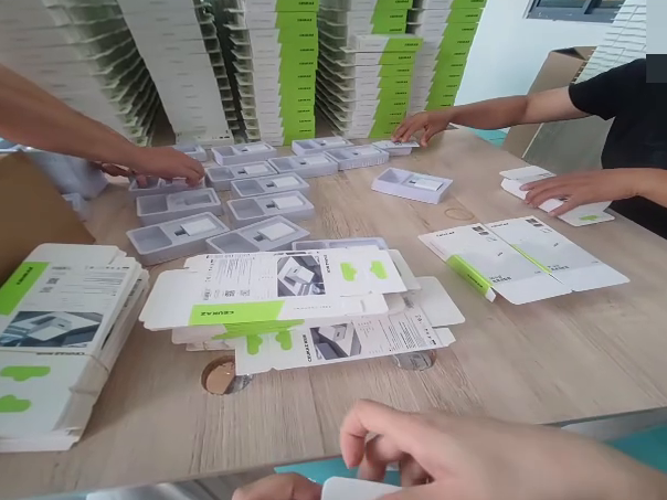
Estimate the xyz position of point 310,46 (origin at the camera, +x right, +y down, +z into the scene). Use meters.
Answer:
(-0.053, -0.572, 0.750)

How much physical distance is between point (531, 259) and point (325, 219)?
0.324 meters

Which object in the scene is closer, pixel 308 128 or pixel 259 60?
pixel 259 60

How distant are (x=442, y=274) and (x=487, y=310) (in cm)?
8.8

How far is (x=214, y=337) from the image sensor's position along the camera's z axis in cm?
35.1

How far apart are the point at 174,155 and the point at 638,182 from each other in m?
0.749

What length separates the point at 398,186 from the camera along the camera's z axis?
684mm

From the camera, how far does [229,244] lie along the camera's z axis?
20.05 inches

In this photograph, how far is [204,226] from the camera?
543mm

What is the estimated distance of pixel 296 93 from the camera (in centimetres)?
82.1

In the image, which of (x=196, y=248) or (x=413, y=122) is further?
(x=413, y=122)

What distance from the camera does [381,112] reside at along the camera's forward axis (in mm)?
920

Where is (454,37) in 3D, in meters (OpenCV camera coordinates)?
(0.291, -0.689, 0.890)

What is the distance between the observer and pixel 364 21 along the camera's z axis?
2.749 ft

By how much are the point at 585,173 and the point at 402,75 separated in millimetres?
531

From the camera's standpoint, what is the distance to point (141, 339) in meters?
0.375

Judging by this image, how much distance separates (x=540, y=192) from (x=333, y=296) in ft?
1.696

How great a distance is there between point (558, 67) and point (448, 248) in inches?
89.13

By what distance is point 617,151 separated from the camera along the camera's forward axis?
2.815 feet

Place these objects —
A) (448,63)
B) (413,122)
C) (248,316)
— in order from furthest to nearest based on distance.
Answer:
1. (448,63)
2. (413,122)
3. (248,316)

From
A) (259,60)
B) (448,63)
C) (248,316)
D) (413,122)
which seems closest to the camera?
(248,316)

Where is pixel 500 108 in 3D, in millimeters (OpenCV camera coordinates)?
(409, -463, 899)
